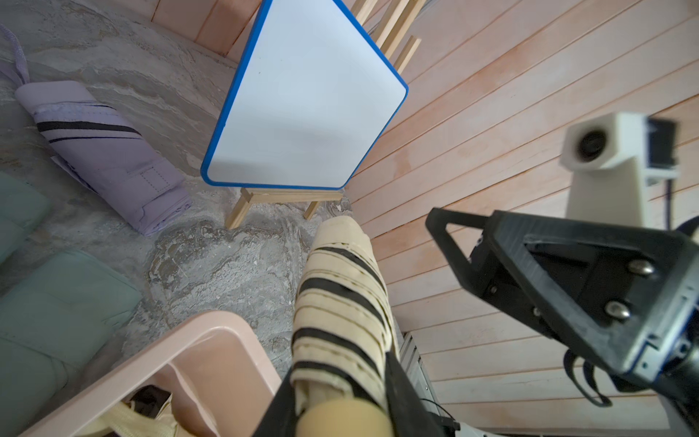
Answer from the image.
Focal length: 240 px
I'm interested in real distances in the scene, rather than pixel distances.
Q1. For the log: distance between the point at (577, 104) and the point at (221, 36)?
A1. 72.6 cm

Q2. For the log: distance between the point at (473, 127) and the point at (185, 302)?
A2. 65.6 cm

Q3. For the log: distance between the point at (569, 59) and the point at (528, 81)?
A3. 6.9 cm

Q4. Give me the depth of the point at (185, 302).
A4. 28.5 cm

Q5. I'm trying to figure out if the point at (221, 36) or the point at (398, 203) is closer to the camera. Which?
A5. the point at (221, 36)

